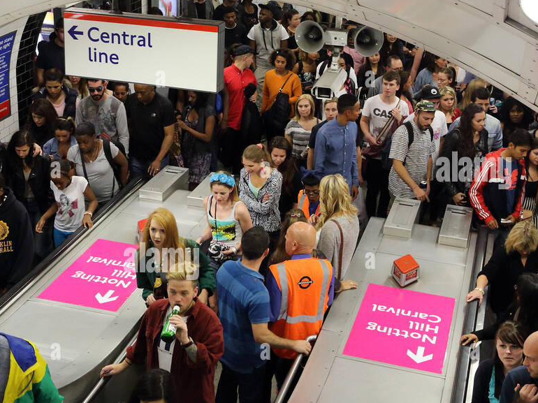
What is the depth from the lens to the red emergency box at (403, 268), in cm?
629.7
